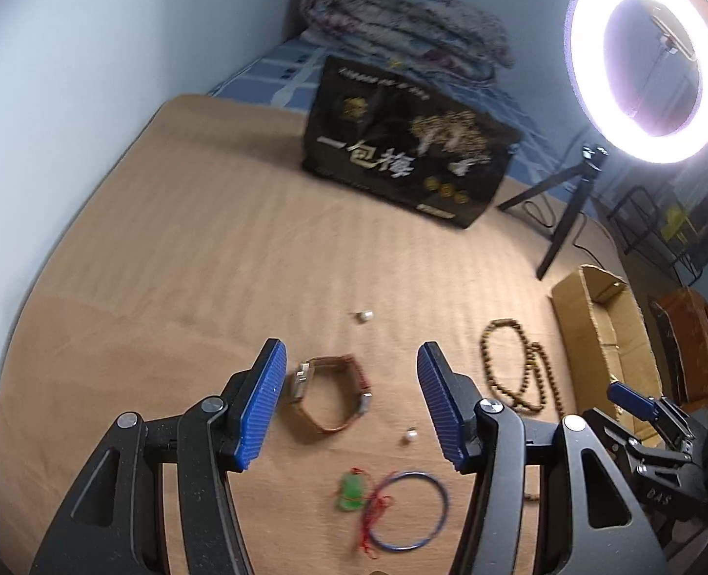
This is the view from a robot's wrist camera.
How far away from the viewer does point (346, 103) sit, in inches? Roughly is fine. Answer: Maybe 11 inches.
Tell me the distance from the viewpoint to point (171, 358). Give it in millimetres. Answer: Maybe 195 millimetres.
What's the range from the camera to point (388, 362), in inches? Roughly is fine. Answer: Roughly 10 inches from the viewpoint.
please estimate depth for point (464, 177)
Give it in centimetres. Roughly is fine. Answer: It's roughly 31 centimetres from the lens.
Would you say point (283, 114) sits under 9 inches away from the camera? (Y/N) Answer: N
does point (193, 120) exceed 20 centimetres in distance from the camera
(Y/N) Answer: Y
